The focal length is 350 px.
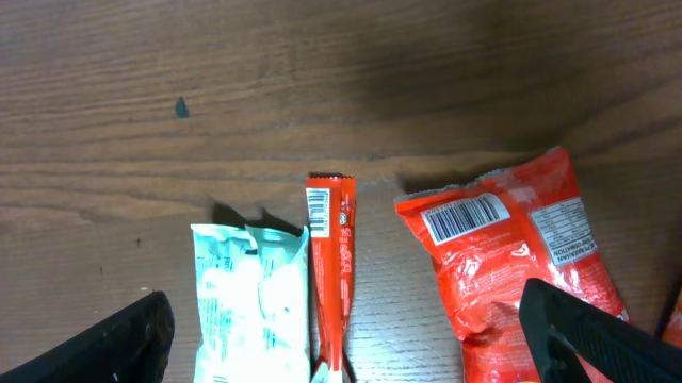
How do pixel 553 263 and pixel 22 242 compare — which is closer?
pixel 553 263

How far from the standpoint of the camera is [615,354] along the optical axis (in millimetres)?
64

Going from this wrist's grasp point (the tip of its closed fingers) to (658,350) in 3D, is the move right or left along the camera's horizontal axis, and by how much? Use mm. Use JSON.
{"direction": "right", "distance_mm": 56}

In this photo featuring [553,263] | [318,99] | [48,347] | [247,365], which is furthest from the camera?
[48,347]

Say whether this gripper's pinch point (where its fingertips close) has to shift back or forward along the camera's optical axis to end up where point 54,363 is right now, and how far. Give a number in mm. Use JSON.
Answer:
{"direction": "back", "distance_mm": 34}

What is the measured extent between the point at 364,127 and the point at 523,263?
0.13 metres

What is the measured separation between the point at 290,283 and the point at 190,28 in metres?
0.20

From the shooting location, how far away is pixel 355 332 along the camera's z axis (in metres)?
0.23

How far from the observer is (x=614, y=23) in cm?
21.8

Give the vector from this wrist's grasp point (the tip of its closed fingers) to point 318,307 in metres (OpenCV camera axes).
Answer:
(-0.013, 0.041, 0.127)

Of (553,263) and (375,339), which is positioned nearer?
(553,263)

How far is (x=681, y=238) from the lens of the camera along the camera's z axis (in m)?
0.21

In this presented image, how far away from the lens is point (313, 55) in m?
0.24

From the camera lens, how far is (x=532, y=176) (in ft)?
0.67

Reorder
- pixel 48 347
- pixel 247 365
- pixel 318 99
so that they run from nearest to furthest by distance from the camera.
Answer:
pixel 247 365
pixel 318 99
pixel 48 347

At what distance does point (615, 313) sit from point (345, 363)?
0.16 metres

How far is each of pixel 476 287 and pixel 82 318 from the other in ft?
0.93

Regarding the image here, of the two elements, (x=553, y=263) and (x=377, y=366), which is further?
(x=377, y=366)

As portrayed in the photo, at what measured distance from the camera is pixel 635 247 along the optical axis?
0.694 ft

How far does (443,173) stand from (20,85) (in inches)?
13.25

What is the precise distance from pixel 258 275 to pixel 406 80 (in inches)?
6.35

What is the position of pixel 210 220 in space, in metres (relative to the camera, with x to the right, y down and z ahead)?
(-0.092, 0.022, 0.250)

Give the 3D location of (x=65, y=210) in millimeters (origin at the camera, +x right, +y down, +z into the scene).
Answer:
(-212, 16, 266)

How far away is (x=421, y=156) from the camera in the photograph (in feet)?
0.76

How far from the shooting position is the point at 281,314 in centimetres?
21.6

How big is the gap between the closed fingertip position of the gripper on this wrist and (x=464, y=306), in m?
0.13

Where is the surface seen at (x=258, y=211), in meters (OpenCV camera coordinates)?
(-0.056, 0.015, 0.245)
